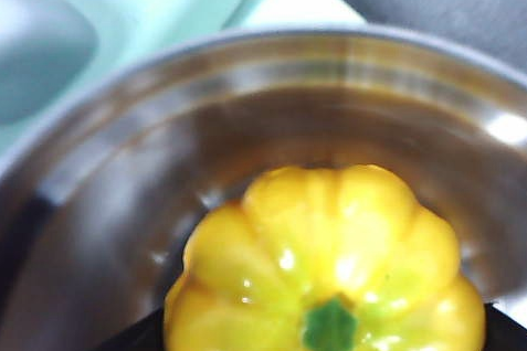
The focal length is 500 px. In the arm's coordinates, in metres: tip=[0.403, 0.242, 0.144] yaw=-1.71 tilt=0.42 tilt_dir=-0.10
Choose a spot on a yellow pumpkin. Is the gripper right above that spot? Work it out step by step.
Yellow pumpkin: at (325, 307)
Going straight down, the gripper lands at: (326, 324)
Offset right in the picture ≈ 0.000 m
Offset up in the picture ≈ 0.008 m
Picture right, in the arm's axes = (cos(yaw), sin(yaw)) = (cos(-1.71), sin(-1.71)) = (-0.139, -0.990)
Picture up, in the arm's axes = (-sin(yaw), cos(yaw)) = (0.990, -0.139)
Move = offset right × picture right + offset up × picture up = 0.000 × (-0.139, -0.990) + 0.008 × (0.990, -0.139) = (0.008, -0.001) m
Goal = tip + move = (0.403, 0.242) + (0.008, -0.001) = (0.411, 0.241) m
Distance to move = √(0.008² + (-0.001)²) = 0.008 m
Lined up (within 0.02 m)? 0.008 < 0.02, so yes
